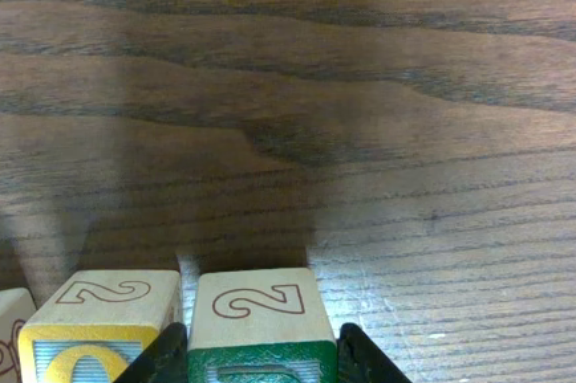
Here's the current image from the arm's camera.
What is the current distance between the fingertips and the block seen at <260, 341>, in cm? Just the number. 1.6
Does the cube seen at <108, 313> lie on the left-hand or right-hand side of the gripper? left
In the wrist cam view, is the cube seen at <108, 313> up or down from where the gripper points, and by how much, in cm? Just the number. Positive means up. 0.8
